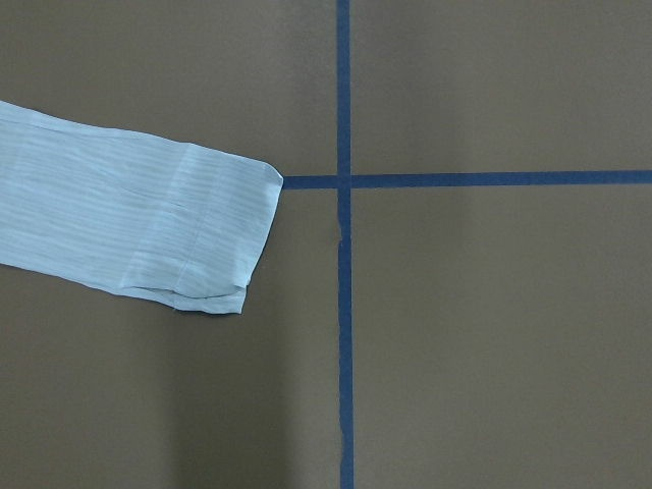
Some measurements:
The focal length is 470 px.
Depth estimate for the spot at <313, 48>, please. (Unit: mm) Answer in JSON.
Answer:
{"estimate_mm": 358}
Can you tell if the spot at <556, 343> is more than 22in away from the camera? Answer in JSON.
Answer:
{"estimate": false}
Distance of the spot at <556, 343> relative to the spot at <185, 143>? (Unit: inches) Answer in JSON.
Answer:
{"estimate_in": 12.2}
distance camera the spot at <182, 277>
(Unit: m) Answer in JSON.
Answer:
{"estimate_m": 0.346}
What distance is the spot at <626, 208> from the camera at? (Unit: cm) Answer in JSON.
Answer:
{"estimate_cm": 34.5}
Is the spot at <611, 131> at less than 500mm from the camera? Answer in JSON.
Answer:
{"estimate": true}
